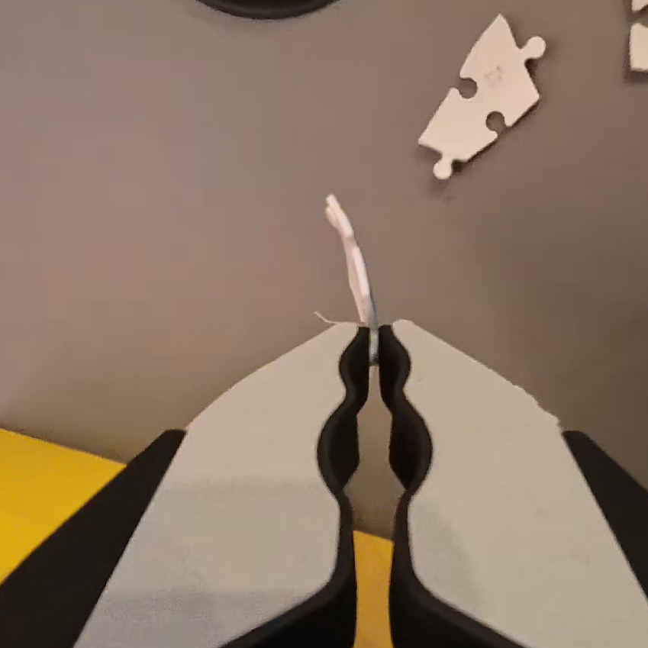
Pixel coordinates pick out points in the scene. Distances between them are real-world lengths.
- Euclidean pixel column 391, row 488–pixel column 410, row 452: 142mm
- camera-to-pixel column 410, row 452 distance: 95mm
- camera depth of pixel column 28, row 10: 215mm
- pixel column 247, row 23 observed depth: 200mm
